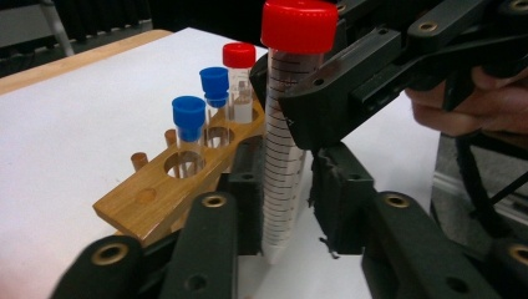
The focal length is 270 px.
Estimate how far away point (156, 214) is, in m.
0.127
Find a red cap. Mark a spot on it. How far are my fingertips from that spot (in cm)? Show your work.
Where the fingertips would meet: pixel (287, 168), depth ≈ 11.4 cm
Red cap: pixel (299, 21), depth ≈ 7.1 cm
Ahead = object depth - fingertip depth = 7.1 - 11.4 = -4.3 cm
Right of the fingertips ≈ 0.0 cm
Down from the fingertips ≈ -4.1 cm
Straight-line distance = √(ahead² + right² + down²) = √((-4.3)² + 0.0² + (-4.1)²) = 5.9 cm
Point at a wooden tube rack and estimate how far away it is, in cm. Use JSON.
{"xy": [147, 202], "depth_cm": 13.1}
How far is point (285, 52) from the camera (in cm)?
8.2
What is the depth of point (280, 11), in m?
0.076
